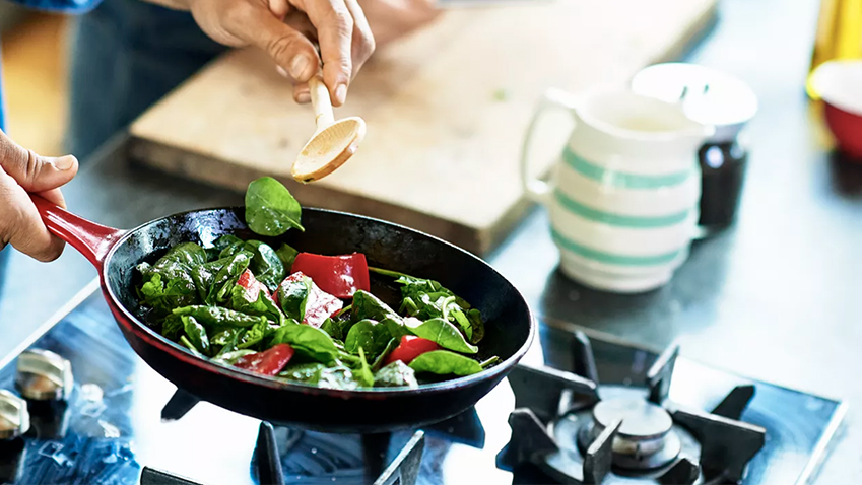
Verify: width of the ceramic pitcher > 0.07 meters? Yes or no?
Yes

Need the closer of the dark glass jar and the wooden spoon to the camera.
In the comparison between the dark glass jar and the wooden spoon, the closer to the camera is the wooden spoon.

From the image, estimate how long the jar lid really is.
Lengthwise, the jar lid comes in at around 0.10 meters.

